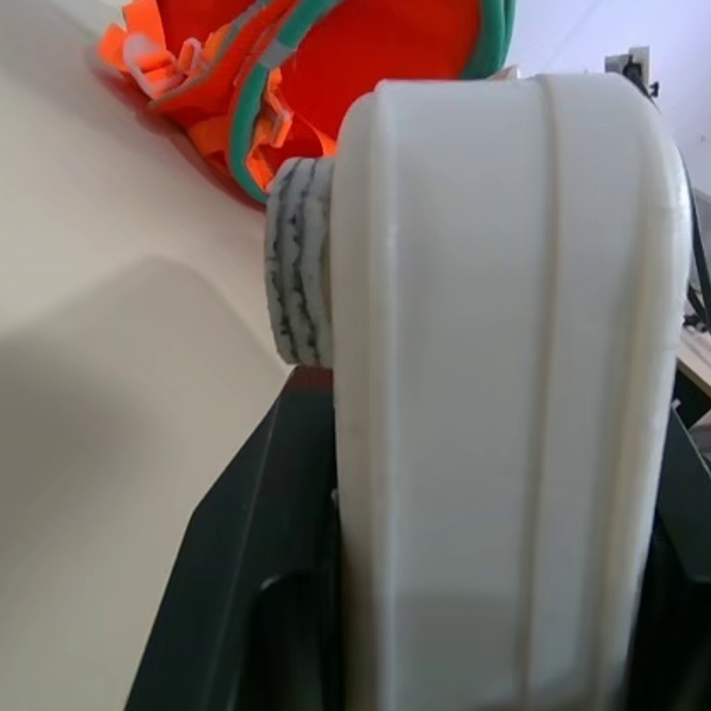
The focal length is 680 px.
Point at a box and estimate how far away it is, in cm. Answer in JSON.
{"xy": [507, 392], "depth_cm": 5.9}
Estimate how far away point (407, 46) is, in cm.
42.6
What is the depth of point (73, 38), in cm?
41.6
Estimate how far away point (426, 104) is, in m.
0.063
